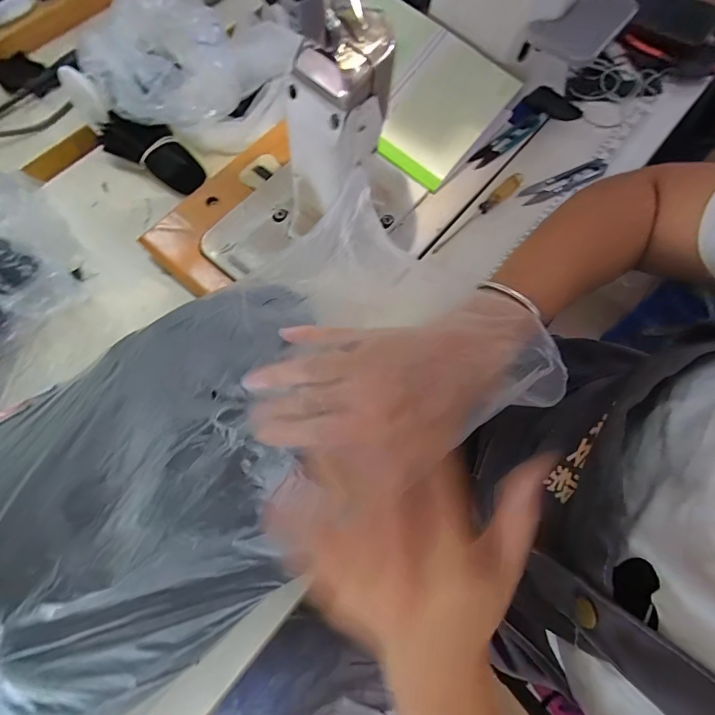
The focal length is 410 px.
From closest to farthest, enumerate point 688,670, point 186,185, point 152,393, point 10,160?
point 688,670 < point 152,393 < point 186,185 < point 10,160

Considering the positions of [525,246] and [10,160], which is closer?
[525,246]

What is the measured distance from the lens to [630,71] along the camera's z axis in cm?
47.8

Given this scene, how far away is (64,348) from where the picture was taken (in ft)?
1.25

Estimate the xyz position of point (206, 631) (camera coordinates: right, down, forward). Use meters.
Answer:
(-0.094, 0.170, 0.251)

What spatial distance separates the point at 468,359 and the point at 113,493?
0.795 ft

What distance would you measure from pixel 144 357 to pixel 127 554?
0.450 ft

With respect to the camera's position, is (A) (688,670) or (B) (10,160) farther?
(B) (10,160)

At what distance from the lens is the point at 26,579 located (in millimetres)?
241

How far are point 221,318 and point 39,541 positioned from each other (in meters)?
0.18

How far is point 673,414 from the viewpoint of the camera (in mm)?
246

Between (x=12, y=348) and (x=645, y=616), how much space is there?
0.52 m

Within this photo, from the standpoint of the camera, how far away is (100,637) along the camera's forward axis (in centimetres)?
23.5

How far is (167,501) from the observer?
0.25m

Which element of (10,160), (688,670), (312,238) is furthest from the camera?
(10,160)

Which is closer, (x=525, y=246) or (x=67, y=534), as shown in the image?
(x=67, y=534)

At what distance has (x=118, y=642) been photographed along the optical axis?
0.24 m

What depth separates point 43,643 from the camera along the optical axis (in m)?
0.23

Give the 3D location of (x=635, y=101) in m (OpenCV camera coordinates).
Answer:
(0.319, -0.294, 0.465)

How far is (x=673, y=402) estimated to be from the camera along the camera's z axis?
249 millimetres

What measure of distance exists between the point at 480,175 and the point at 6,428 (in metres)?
0.49

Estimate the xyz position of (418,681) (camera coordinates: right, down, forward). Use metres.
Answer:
(0.029, 0.155, 0.194)

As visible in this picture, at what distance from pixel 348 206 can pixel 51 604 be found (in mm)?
323
